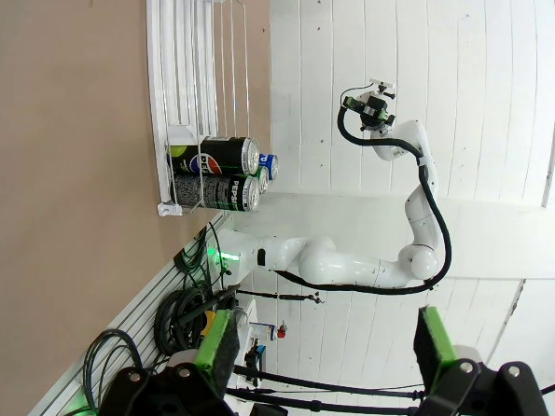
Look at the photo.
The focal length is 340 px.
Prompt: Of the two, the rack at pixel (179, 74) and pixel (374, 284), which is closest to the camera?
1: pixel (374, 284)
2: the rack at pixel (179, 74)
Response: 2

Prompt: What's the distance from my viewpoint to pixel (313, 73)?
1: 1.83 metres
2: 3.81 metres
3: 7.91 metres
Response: 1

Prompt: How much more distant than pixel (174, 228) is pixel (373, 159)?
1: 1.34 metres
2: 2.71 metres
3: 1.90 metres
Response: 1

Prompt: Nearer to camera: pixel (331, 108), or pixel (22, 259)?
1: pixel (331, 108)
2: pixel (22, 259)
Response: 2

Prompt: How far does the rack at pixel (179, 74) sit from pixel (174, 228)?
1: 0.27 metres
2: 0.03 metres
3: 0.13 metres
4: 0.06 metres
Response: 1

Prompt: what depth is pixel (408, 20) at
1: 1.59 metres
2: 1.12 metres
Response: 1

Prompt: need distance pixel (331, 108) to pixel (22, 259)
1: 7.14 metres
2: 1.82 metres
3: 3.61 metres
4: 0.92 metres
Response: 2

